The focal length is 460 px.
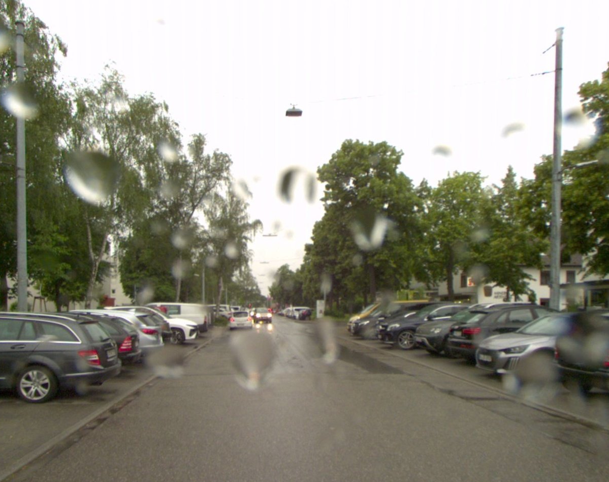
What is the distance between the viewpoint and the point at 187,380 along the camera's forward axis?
1046 centimetres

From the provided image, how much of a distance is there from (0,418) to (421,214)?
111ft

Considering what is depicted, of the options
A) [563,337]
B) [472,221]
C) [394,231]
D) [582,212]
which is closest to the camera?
[563,337]

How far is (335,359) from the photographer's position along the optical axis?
1453 cm

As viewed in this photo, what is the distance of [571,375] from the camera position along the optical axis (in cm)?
796

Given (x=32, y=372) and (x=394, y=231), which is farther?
(x=394, y=231)

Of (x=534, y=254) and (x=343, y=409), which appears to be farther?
(x=534, y=254)

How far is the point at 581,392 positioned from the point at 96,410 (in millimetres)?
8095

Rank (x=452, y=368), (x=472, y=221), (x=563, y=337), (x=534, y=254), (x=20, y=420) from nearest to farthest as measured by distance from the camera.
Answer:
(x=20, y=420) < (x=563, y=337) < (x=452, y=368) < (x=534, y=254) < (x=472, y=221)

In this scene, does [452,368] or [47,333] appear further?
[452,368]

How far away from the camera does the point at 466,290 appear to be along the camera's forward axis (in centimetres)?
5544

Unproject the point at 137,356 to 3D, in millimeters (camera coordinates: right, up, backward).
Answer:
(-3841, -2622, -9977)

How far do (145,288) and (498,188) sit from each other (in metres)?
55.1

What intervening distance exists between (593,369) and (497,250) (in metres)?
20.7

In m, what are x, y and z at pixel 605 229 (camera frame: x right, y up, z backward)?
(10.63, 0.26, -17.81)

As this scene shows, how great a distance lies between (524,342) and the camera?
10.3 metres

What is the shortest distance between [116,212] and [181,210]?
7.40 meters

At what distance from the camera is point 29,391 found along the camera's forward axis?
6.75 m

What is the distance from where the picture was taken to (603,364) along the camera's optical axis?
7.65 metres

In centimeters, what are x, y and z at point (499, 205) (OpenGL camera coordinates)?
(1142, 193, -2936)

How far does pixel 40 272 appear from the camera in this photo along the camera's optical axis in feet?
75.5

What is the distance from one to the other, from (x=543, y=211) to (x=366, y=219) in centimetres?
1260

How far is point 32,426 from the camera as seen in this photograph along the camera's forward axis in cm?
597
